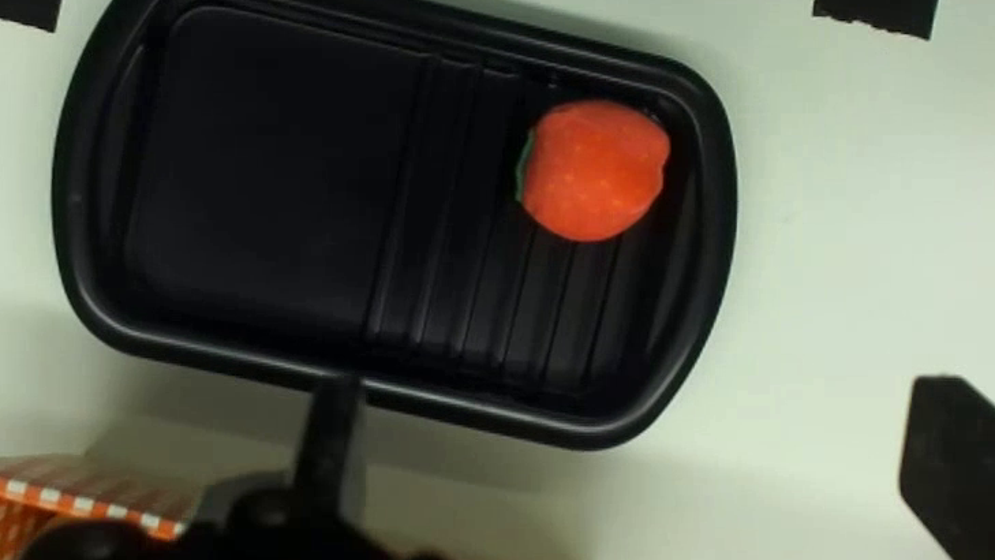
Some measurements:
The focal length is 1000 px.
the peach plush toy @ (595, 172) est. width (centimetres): 5.1
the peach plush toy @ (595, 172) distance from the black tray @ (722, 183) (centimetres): 6.0
